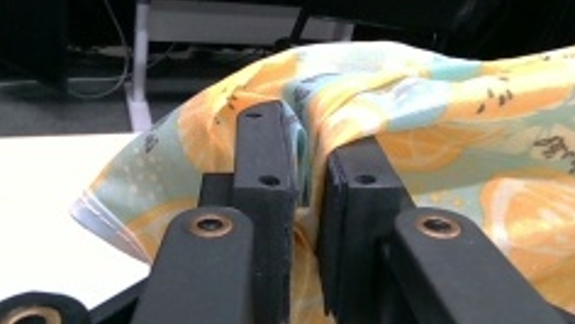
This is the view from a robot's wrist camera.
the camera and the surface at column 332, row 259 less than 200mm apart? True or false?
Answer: true
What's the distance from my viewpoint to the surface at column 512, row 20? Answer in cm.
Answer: approximately 146.5cm
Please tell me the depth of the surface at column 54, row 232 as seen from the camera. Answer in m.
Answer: approximately 0.393m
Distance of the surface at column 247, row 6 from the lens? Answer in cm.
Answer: approximately 180.9cm
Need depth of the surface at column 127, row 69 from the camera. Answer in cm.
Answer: approximately 198.5cm
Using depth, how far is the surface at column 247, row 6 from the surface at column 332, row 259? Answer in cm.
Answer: approximately 181.4cm
